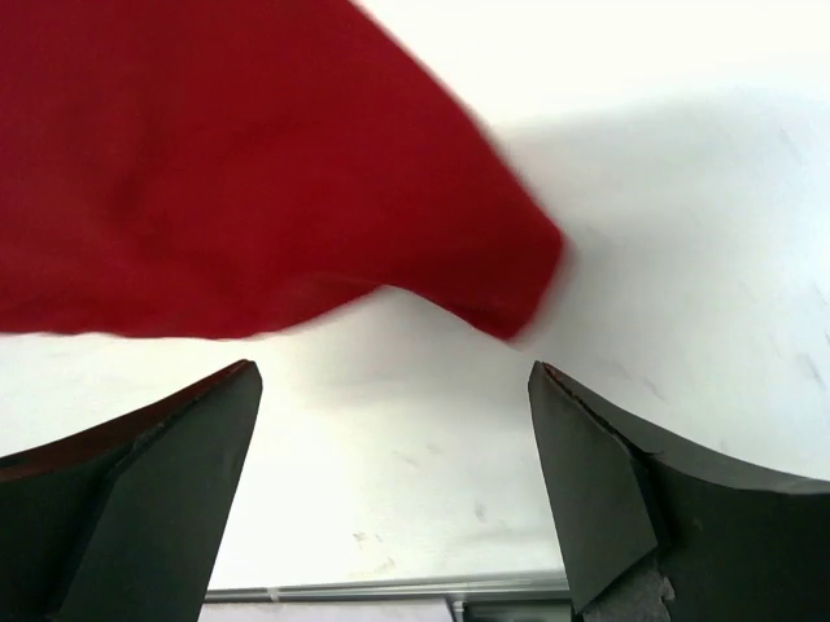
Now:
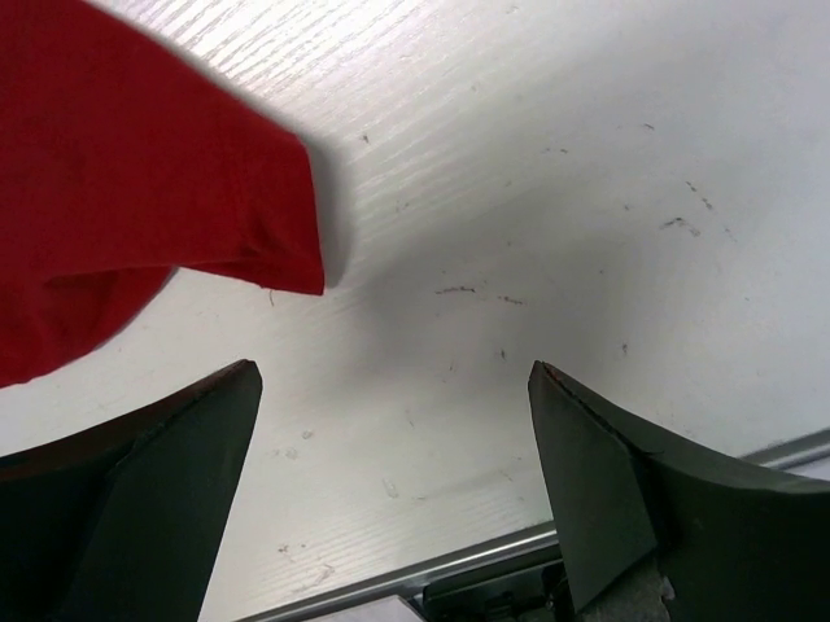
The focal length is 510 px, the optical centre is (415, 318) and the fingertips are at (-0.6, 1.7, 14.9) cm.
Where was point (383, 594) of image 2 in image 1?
[430, 595]
